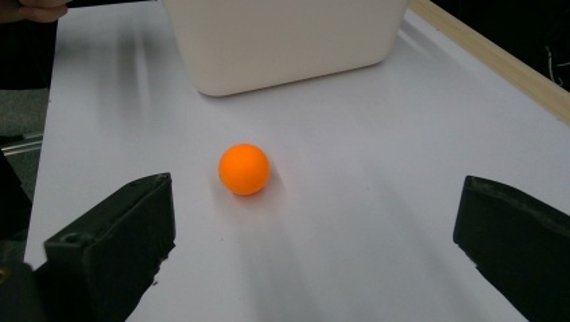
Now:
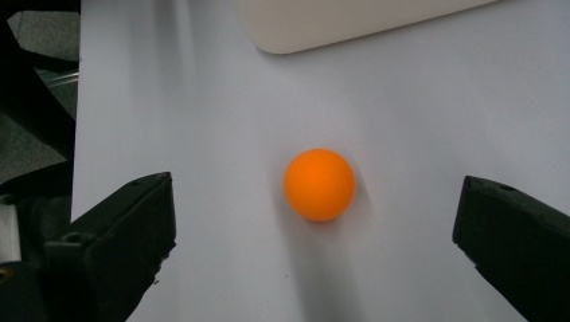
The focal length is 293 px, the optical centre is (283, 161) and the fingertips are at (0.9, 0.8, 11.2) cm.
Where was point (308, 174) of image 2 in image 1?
[235, 159]
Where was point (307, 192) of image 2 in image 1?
[235, 172]
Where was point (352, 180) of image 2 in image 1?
[268, 165]
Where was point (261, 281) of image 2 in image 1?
[204, 244]
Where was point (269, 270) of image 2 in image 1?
[210, 235]
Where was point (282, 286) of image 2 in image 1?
[221, 245]
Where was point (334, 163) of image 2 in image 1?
[254, 152]
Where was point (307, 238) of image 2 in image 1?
[237, 210]
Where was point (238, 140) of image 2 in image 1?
[185, 151]
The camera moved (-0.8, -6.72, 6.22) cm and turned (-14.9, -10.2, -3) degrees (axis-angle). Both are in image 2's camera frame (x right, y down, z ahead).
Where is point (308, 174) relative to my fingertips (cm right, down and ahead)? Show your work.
Match in image 1: (235, 159)
Lens distortion: small
Without the rotation = (235, 159) rotated by (14.9, 10.2, 3) degrees = (289, 80)
Disparity in y = 80 - 174 = -94 px
Pixels from centre = 80 - 161 = -81 px
Depth = (focal length * move down - pixels from centre * move ahead) / disparity = (293 * (-6.72) - (-81) * 6.22) / (-94) = (-1968.96 - (-503.82)) / (-94) = -1465.14 / (-94) = 15.6 cm
Right of the camera = (x - centre x) * depth / focal length = (308 - 283) * 15.6 / 293 = 1.3 cm
Down from the camera = (y - centre y) * depth / focal length = (174 - 161) * 15.6 / 293 = 0.7 cm
Offset = (right, down, depth) - fingertips = (1.3, 0.7, 15.6) - (0.9, 0.8, 11.2) = (0.4, -0.1, 4.4) cm
Between the fingers? no
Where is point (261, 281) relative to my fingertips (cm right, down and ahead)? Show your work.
Match in image 1: (204, 244)
Lens distortion: small
Without the rotation = (204, 244) rotated by (14.9, 10.2, 3) degrees = (258, 162)
Disparity in y = 162 - 281 = -119 px
Pixels from centre = 162 - 161 = 1 px
Depth = (focal length * move down - pixels from centre * move ahead) / disparity = (293 * (-6.72) - 1 * 6.22) / (-119) = (-1968.96 - 6.22) / (-119) = -1975.18 / (-119) = 16.6 cm
Right of the camera = (x - centre x) * depth / focal length = (261 - 283) * 16.6 / 293 = -1.2 cm
Down from the camera = (y - centre y) * depth / focal length = (281 - 161) * 16.6 / 293 = 6.8 cm
Offset = (right, down, depth) - fingertips = (-1.2, 6.8, 16.6) - (0.9, 0.8, 11.2) = (-2.1, 6.0, 5.4) cm
Between the fingers? no
